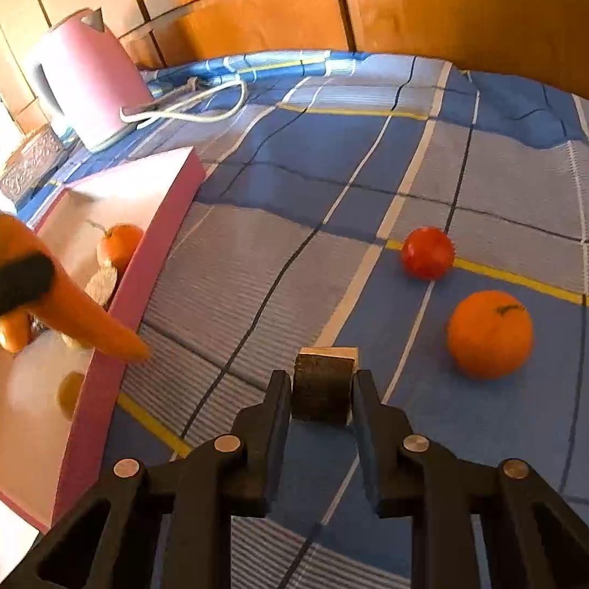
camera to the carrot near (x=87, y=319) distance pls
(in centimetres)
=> About 12.3cm
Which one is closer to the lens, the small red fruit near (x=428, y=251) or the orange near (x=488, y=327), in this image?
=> The orange
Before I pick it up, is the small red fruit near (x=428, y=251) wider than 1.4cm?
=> Yes
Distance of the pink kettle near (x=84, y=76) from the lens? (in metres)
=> About 0.326m
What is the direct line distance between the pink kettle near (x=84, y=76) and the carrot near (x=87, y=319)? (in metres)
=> About 0.462m
